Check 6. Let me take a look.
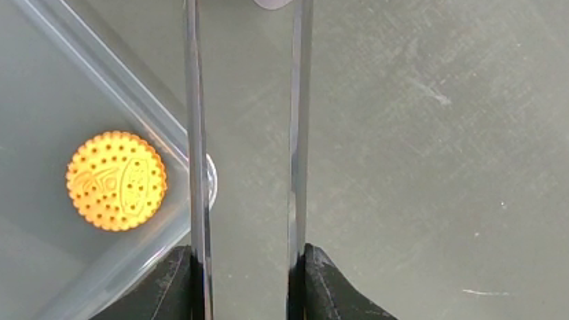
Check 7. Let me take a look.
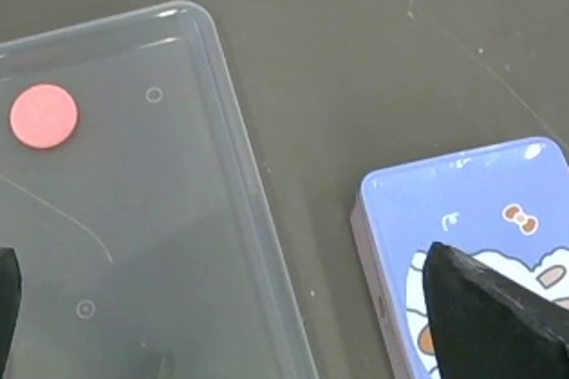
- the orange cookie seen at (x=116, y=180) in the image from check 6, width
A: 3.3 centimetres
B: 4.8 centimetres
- B: 4.8 centimetres
